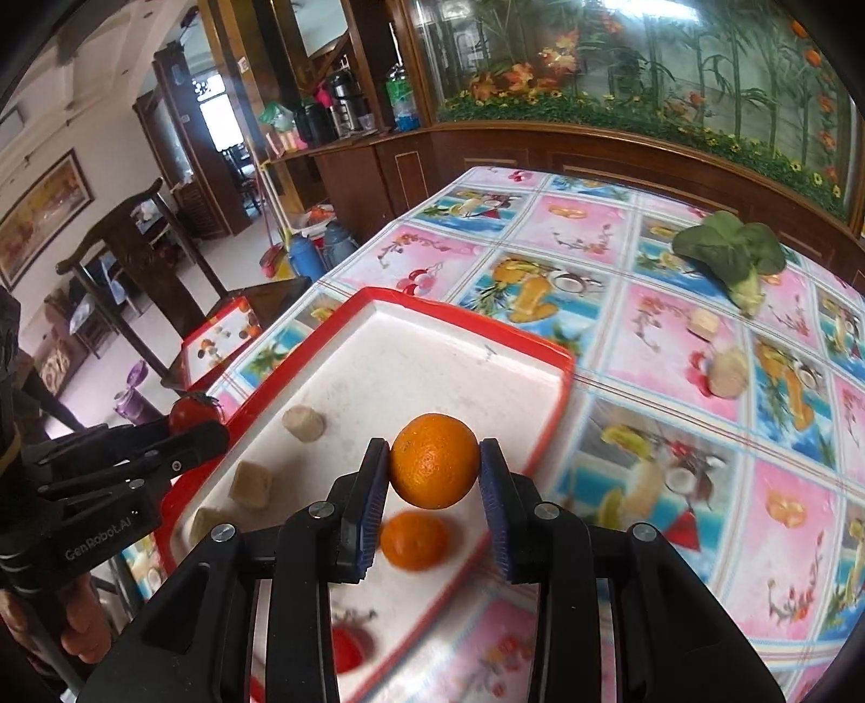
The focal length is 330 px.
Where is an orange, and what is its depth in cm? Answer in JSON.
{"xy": [437, 452], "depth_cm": 10.4}
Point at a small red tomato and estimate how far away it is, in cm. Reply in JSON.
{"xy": [196, 409], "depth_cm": 14.0}
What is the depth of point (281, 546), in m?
0.061
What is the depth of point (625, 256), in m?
0.308
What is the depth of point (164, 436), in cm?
13.5
